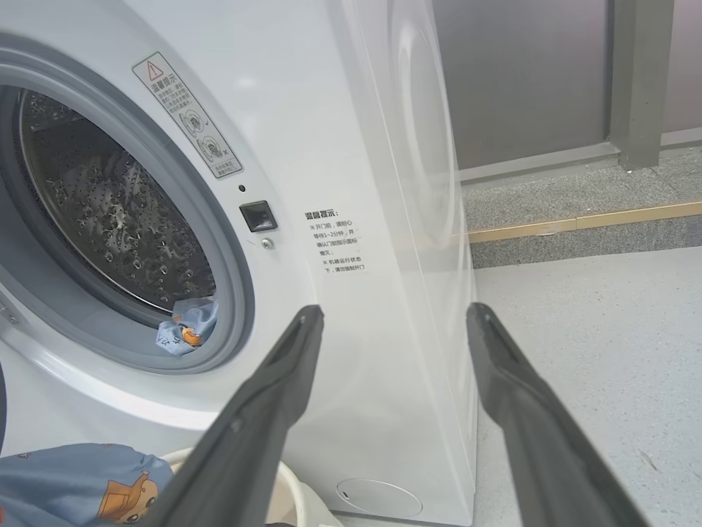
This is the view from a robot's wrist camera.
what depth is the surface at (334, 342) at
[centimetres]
approximately 30 centimetres
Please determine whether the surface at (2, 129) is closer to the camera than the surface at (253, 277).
no
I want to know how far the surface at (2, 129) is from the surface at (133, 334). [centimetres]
approximately 25 centimetres
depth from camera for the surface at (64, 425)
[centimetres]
approximately 58 centimetres
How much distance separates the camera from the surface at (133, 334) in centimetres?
approximately 47 centimetres
